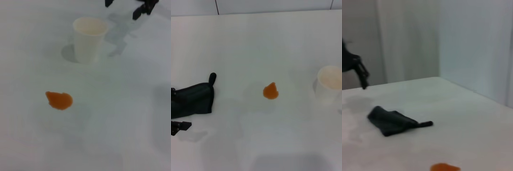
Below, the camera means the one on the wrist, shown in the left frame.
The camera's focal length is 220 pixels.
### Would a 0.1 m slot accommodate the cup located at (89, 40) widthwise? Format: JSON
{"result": true}

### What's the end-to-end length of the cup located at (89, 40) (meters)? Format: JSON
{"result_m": 0.096}

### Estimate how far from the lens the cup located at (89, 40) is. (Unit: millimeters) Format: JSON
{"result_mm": 423}

